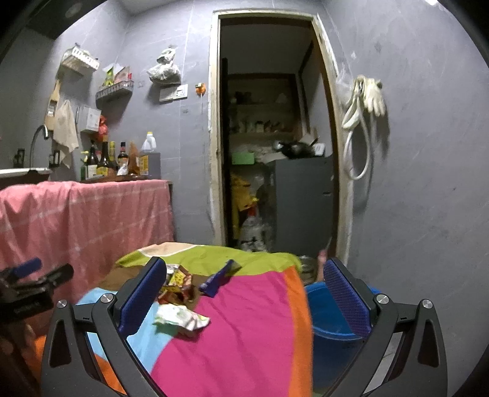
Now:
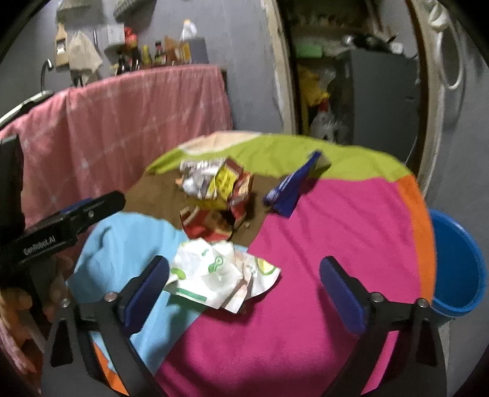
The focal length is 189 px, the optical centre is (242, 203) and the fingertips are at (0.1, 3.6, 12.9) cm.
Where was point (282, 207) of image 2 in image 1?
[209, 292]
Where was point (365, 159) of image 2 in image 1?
[265, 260]
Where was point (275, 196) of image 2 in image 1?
[205, 286]
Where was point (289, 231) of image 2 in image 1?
[214, 303]
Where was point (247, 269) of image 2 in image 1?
[194, 315]
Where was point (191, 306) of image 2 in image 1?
[169, 332]
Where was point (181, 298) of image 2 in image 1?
[164, 325]
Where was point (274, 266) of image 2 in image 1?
[207, 317]
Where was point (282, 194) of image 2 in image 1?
[209, 285]
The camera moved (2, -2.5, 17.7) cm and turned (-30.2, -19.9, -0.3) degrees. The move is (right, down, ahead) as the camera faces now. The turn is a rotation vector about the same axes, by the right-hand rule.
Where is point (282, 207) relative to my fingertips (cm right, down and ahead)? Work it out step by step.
Same point in image 1: (209, 292)
Lens distortion: too large to triangulate
Depth by eye ~ 20.1 cm
Right of the camera = (x - centre x) * depth / focal length = (282 - 242) * 20.1 / 189 = 4.3 cm
Down from the camera = (y - centre y) * depth / focal length = (207 - 203) * 20.1 / 189 = 0.4 cm
Offset = (right, down, depth) - fingertips = (4.3, 0.4, 20.1) - (0.1, 3.6, 12.9) = (4.2, -3.2, 7.2) cm
Would closing now pinch that exact spot? no
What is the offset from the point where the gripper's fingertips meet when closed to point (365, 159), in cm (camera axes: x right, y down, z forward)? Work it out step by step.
Same point in image 1: (265, 260)
Lens distortion: too large to triangulate
Depth by eye ~ 25.0 cm
Right of the camera ~ 19.9 cm
Down from the camera ~ -7.1 cm
Offset = (right, down, depth) - fingertips = (19.9, -7.1, 25.0) - (0.1, 3.6, 12.9) = (19.8, -10.7, 12.1) cm
Would closing now pinch that exact spot? no
